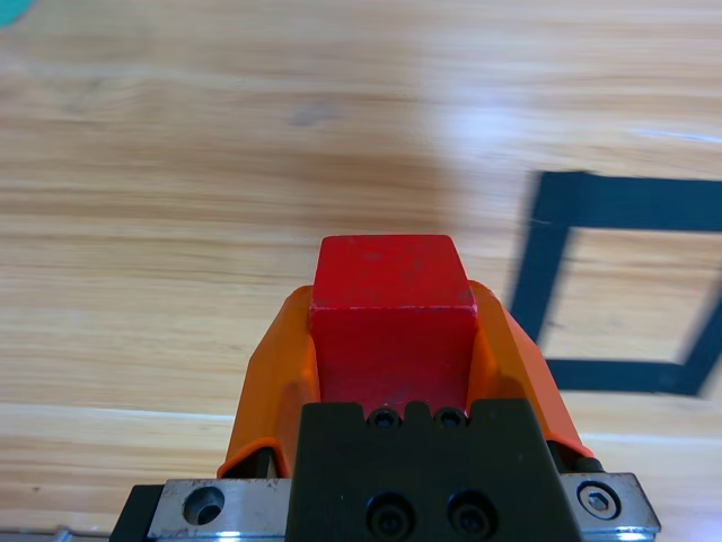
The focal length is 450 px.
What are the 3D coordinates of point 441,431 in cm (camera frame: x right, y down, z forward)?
(1.4, 2.6, 7.4)

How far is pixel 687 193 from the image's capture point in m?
0.155

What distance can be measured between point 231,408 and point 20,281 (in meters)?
0.106

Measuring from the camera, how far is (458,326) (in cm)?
10.7

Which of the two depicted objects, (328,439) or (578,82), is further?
(578,82)

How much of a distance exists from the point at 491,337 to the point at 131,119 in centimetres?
13.4

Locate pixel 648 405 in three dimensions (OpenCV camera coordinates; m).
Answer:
(0.136, 0.062, 0.207)

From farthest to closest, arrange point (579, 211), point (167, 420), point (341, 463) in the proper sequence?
1. point (167, 420)
2. point (579, 211)
3. point (341, 463)

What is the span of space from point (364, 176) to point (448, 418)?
9.8cm

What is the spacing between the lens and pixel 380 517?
6.4cm

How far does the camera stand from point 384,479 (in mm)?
66

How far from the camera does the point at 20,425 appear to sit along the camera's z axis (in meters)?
0.228

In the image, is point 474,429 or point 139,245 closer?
point 474,429

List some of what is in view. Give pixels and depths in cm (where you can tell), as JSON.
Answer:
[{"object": "rectangle", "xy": [542, 259], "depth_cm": 17.0}, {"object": "red cube", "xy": [390, 307], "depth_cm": 10.5}, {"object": "green cube", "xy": [15, 10]}]

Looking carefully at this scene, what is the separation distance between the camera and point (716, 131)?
14.4cm

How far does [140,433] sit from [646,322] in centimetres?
24.5

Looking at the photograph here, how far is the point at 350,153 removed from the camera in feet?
0.498

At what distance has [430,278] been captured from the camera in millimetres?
114
